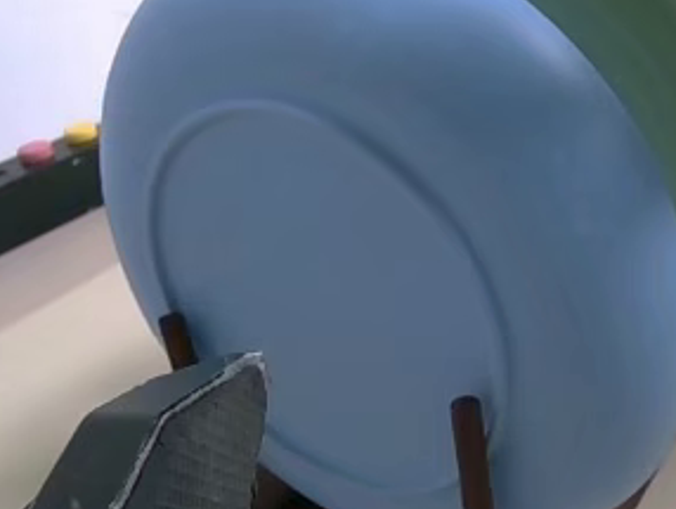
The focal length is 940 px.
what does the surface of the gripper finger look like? it's dark grey with a fine ribbed texture on one face and a pale, worn-looking edge.
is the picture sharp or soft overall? soft
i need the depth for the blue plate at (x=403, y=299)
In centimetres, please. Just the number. 21.7
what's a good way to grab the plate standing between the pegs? pinch its rim and lift it straight up
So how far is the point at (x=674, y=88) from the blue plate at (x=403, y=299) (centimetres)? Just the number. 8.3
